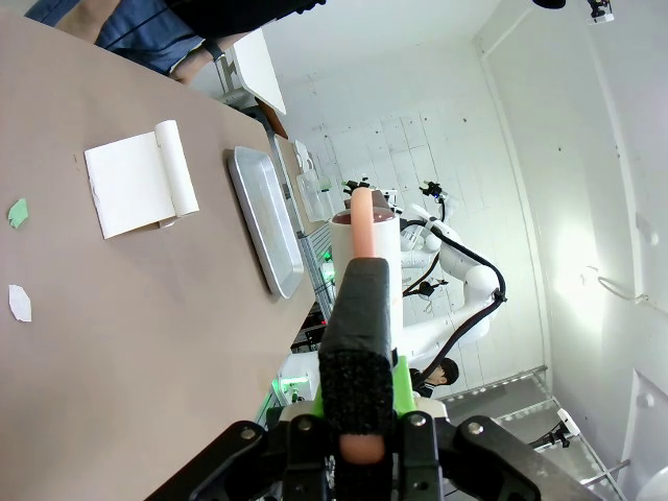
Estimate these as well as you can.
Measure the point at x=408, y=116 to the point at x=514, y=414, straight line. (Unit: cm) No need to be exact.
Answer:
327 cm
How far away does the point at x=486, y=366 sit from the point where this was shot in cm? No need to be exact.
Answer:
403 cm
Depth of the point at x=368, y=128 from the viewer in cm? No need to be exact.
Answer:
366 cm
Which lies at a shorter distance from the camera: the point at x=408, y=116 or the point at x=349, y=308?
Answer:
The point at x=349, y=308
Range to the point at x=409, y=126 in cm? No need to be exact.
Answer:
362 cm
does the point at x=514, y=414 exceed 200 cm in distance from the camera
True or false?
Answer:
True
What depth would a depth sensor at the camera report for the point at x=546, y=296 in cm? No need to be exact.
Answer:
360 cm
